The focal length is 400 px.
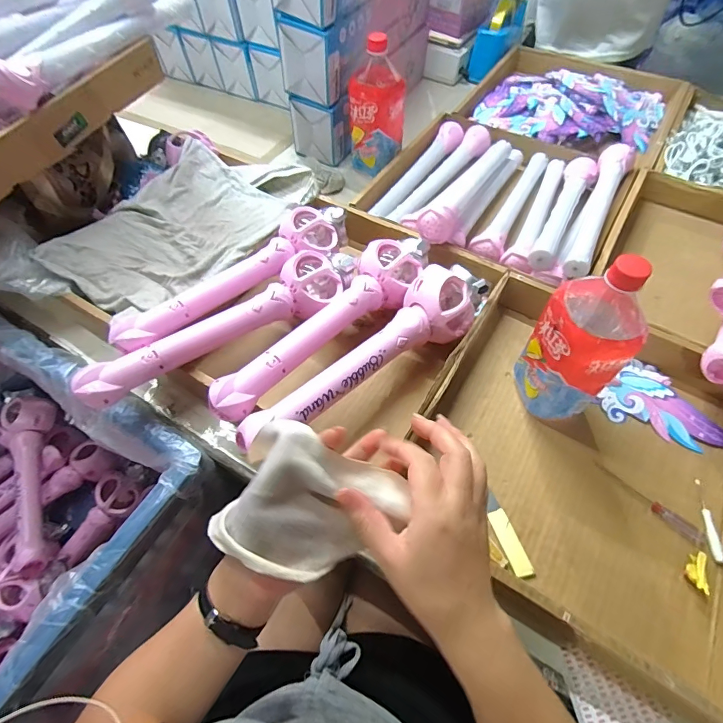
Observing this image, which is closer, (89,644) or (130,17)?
(89,644)

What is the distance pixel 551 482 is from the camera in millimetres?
461

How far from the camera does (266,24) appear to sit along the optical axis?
2.682 feet

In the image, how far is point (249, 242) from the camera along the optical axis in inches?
24.43

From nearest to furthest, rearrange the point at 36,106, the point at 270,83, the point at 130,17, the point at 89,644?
the point at 89,644, the point at 36,106, the point at 130,17, the point at 270,83

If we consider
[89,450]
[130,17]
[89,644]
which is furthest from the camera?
[89,450]

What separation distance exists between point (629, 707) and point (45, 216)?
932 millimetres

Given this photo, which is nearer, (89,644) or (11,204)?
(89,644)

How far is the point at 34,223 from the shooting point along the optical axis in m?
0.605

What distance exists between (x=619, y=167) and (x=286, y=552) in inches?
29.35

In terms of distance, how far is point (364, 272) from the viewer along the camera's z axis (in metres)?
0.563

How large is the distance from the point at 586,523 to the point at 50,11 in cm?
93.3

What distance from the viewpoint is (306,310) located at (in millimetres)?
551

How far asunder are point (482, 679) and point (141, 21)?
841 millimetres

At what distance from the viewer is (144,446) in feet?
1.537

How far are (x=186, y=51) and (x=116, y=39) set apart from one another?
48.2 centimetres

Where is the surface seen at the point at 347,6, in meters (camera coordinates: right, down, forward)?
(-0.023, -0.565, 0.637)

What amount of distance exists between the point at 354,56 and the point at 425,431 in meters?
0.712

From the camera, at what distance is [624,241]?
657mm

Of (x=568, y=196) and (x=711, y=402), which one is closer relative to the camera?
(x=711, y=402)

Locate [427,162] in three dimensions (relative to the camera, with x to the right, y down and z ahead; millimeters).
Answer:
(124, -375, 752)

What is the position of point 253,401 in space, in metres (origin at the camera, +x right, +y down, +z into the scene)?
(-0.119, 0.043, 0.439)

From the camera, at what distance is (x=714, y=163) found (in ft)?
2.236
